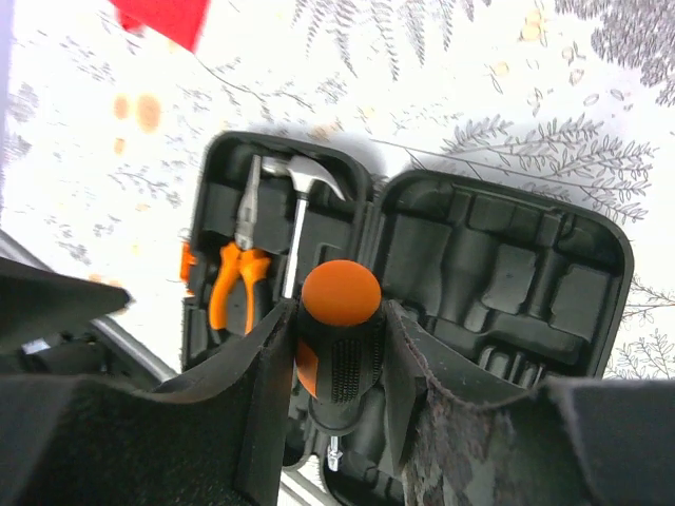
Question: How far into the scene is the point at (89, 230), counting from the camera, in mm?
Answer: Roughly 460 millimetres

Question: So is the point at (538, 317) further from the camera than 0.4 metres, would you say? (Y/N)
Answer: N

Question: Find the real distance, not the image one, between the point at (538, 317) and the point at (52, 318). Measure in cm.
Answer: Roughly 27.9 centimetres

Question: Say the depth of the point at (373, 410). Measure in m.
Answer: Roughly 0.302 metres

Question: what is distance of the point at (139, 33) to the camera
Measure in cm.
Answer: Roughly 38.1 centimetres

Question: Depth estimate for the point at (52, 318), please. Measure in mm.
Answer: Roughly 231 millimetres

